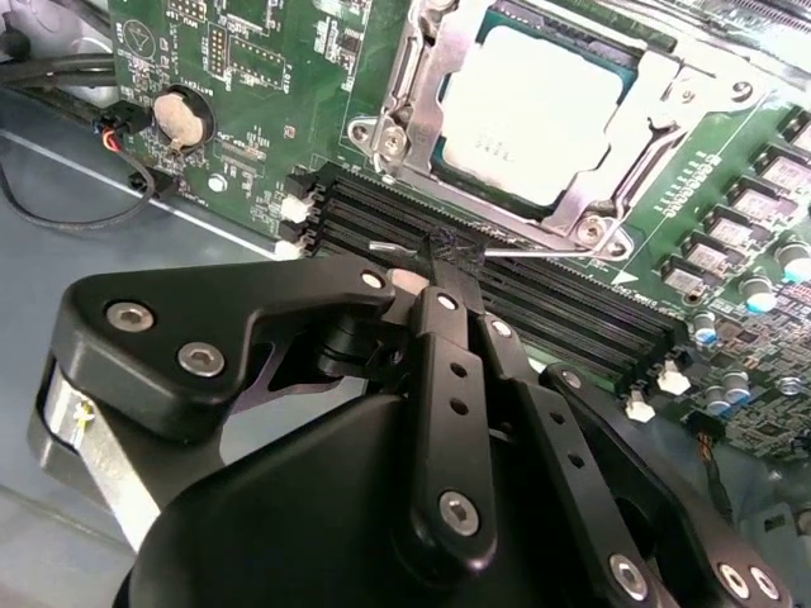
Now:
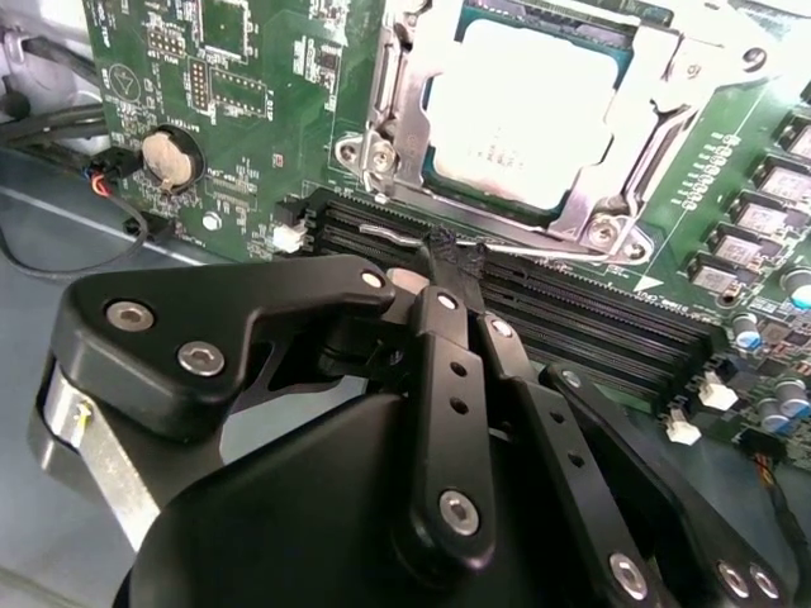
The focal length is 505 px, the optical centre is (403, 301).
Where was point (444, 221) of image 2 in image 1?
[444, 205]
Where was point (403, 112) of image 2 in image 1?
[419, 101]
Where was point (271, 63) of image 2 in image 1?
[293, 39]
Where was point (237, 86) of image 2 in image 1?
[256, 57]
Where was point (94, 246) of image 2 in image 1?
[97, 198]
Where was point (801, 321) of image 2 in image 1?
[752, 321]
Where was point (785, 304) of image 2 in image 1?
[740, 306]
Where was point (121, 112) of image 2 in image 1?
[132, 67]
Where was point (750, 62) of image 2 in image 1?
[738, 93]
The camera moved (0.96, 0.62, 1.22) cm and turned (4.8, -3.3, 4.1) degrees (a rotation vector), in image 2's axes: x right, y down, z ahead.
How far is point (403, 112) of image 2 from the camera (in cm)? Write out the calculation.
Same point in image 1: (419, 101)
Lens distortion: small
With the camera's turn undone = (419, 101) rotated by (-4.8, 3.3, -4.1) degrees = (435, 146)
Parallax in y = 146 - 112 = 34 px
Pixels from centre = 146 - 301 = -155 px
Depth = (focal length * move down - pixels from centre * move ahead) / parallax = (505 * 0.62 - (-155) * 1.22) / 34 = (313.1 - (-189.1)) / 34 = 502.2 / 34 = 14.8 cm
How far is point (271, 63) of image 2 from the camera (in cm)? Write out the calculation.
Same point in image 1: (293, 39)
Lens distortion: small
With the camera's turn undone = (293, 39) rotated by (-4.8, 3.3, -4.1) degrees = (311, 100)
Parallax in x = 311 - 271 = 40 px
Pixels from centre = 311 - 403 = -92 px
Depth = (focal length * move right - pixels from centre * move ahead) / parallax = (505 * 0.96 - (-92) * 1.22) / 40 = (484.8 - (-112.24)) / 40 = 597.04 / 40 = 14.9 cm
